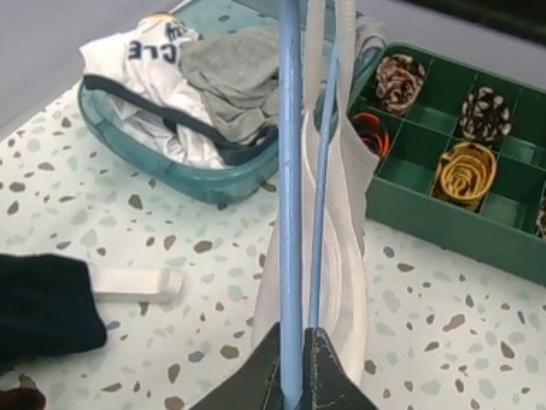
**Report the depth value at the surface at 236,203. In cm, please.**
66.3

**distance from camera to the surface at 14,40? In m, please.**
0.719

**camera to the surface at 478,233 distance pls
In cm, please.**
56.9

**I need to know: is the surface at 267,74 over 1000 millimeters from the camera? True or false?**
false

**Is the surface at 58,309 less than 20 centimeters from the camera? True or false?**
false

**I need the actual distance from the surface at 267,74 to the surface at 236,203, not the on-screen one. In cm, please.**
15.8

